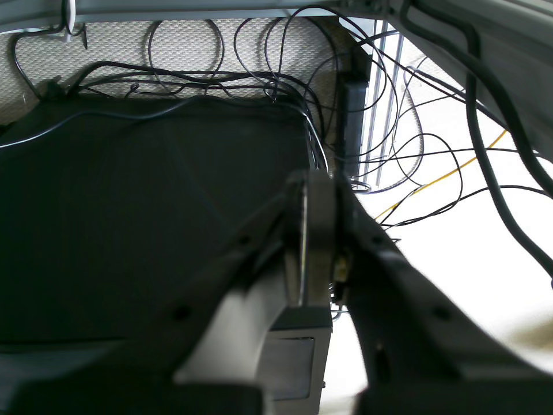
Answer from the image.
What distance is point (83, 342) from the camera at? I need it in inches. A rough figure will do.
Around 10 inches.

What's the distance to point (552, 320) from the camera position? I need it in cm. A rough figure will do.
Estimated at 93 centimeters.

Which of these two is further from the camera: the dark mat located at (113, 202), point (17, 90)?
Point (17, 90) is deeper.

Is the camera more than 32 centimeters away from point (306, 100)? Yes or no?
Yes.

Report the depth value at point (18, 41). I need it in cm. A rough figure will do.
About 56 centimeters.

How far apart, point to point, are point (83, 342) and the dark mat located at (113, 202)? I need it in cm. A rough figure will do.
My estimate is 17 centimeters.

